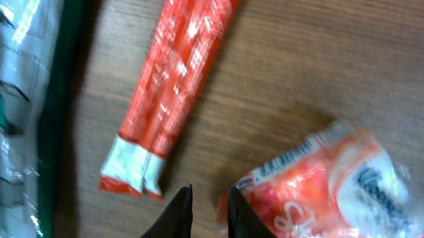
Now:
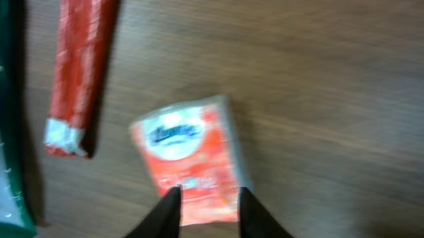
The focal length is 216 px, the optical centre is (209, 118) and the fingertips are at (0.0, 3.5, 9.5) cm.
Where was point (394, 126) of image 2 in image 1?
out of view
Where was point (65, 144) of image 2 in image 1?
[135, 178]
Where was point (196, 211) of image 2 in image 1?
out of view
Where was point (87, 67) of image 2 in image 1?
[193, 68]
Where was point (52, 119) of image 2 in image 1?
[123, 140]
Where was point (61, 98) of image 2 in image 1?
[144, 110]
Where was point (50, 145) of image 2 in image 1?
[110, 178]
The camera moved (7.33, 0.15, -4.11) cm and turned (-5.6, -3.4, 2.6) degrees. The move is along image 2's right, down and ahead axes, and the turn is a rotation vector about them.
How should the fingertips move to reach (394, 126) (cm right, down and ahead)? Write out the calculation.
Same point in image 1: out of view, so can't triangulate
Depth by eye ~ 12.2 cm
Right of the camera ~ 10.6 cm
Down from the camera ~ 0.5 cm
Offset = (right, down, depth) - fingertips = (10.6, 0.5, 12.2) - (0.0, 3.5, 9.5) = (10.6, -3.0, 2.7) cm
Between the fingers? no
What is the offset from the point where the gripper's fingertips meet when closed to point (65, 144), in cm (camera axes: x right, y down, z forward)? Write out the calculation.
Same point in image 1: (135, 178)
Lens distortion: small
Corrected for the turn = (135, 178) rotated by (5.6, 3.4, -2.6) degrees = (153, 158)
Shift in x = 153 - 65 = 88 px
Pixels from centre = 153 - 209 = -56 px
Depth = (focal length * move right - pixels from centre * move ahead) / shift = (216 * 7.33 - (-56) * (-4.11)) / 88 = (1583.28 - 230.16) / 88 = 1353.12 / 88 = 15.4 cm
Right of the camera ~ -10.5 cm
Down from the camera ~ 1.9 cm
Offset = (right, down, depth) - fingertips = (-10.5, 1.9, 15.4) - (0.0, 3.5, 9.5) = (-10.5, -1.6, 5.9) cm
Between the fingers? no
